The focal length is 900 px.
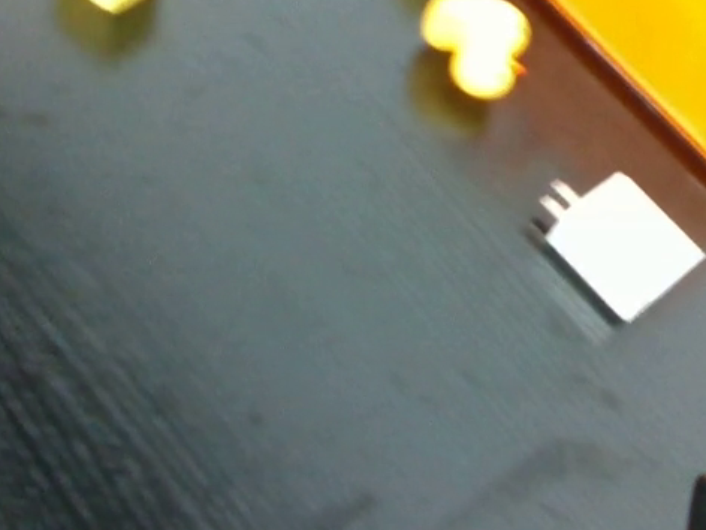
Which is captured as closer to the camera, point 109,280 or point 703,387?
point 109,280

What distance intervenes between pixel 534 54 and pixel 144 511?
34.1 centimetres

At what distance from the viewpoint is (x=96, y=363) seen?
1.133 ft

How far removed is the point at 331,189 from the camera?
42.3 centimetres

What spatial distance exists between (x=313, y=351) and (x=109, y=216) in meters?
0.100

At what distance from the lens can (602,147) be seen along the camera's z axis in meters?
0.499

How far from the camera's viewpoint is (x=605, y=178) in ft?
1.597

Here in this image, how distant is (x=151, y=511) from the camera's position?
321 millimetres

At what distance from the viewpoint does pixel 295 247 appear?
0.399 metres

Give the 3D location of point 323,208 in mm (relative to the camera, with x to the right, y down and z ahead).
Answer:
(-13, -26, 416)

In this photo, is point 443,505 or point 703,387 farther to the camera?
point 703,387

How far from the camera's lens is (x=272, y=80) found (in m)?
0.448

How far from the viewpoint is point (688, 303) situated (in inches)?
17.91

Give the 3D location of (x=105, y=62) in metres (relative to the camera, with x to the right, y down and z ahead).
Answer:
(-0.112, -0.092, 0.424)

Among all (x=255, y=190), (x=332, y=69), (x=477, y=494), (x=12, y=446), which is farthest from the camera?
(x=332, y=69)

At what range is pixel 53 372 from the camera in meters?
0.339

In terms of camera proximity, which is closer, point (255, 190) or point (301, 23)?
point (255, 190)

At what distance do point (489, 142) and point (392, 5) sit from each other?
100 millimetres

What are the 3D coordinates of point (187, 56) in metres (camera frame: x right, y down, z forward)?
(-0.078, -0.099, 0.439)

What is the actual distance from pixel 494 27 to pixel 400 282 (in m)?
0.151

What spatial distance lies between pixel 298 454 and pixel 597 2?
1.086 ft

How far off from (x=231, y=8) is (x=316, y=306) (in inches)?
6.76

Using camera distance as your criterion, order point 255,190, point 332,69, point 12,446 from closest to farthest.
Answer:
point 12,446, point 255,190, point 332,69
